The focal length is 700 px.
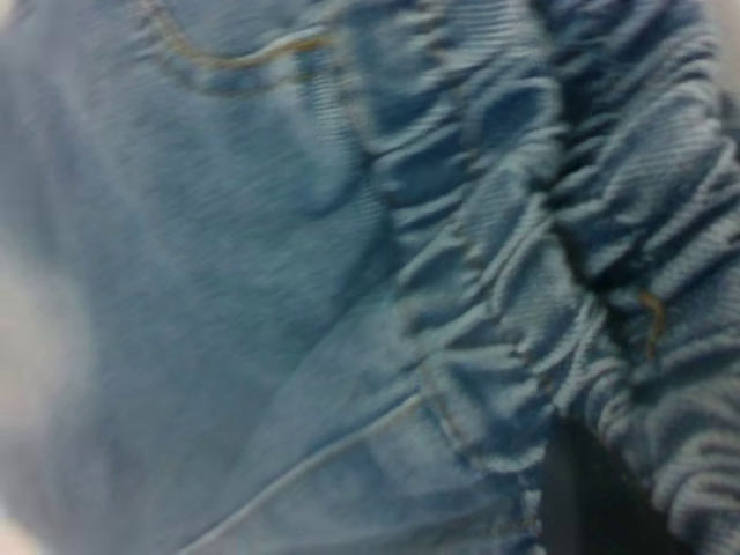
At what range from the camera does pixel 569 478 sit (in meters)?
0.110

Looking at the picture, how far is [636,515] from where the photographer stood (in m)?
0.093

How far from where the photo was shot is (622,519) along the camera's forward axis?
0.302 ft

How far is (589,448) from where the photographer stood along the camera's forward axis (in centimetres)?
11.2

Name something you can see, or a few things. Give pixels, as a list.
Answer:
- ruched waistband [601, 232]
